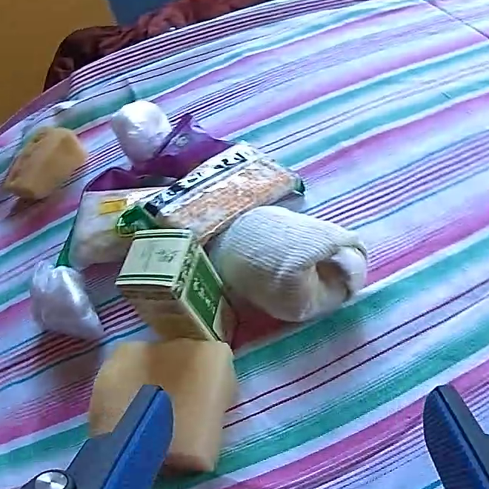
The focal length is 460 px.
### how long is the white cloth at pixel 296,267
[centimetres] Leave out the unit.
8.1

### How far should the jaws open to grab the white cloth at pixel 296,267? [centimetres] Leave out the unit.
5.4

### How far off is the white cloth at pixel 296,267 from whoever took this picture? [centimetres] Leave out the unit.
21.0

